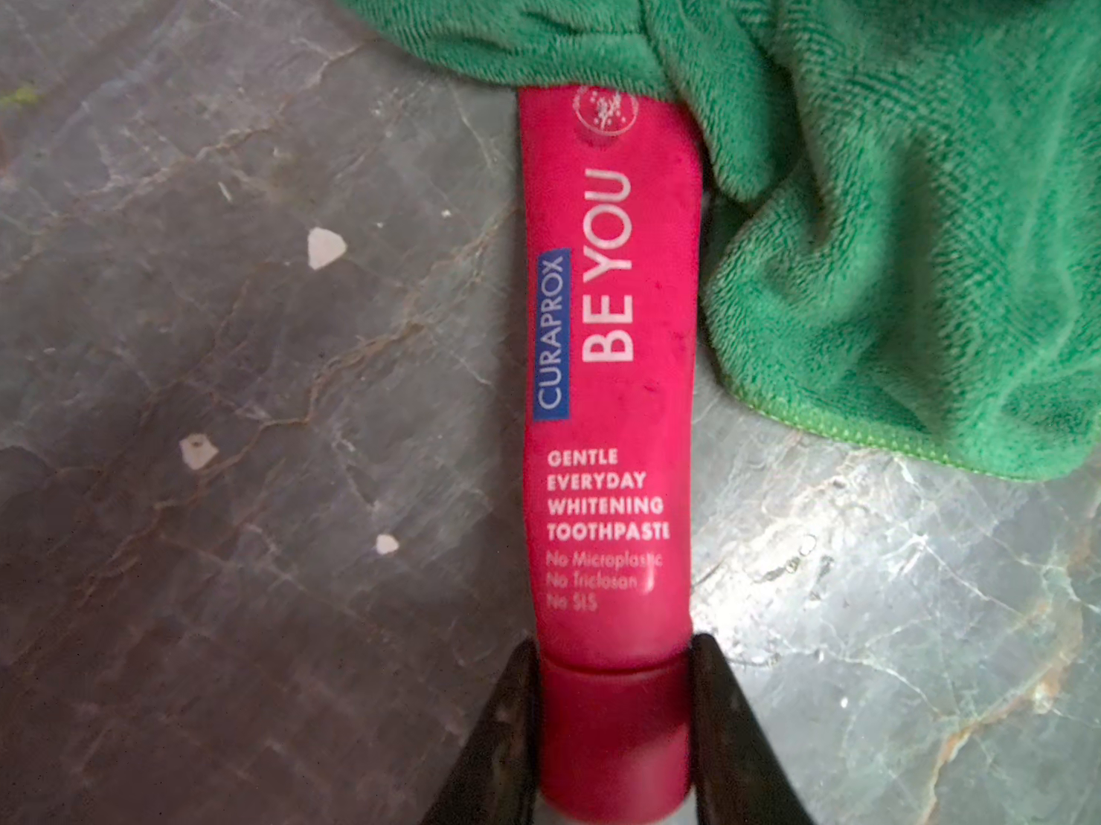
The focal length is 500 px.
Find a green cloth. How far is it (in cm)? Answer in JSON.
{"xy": [1022, 158], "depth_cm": 8.3}
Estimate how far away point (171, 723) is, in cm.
10.2
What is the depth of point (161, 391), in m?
0.11
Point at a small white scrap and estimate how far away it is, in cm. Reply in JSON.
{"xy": [323, 245], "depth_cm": 11.3}
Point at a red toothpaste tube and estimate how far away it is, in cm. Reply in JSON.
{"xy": [611, 146], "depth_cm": 10.3}
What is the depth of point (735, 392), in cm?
11.8
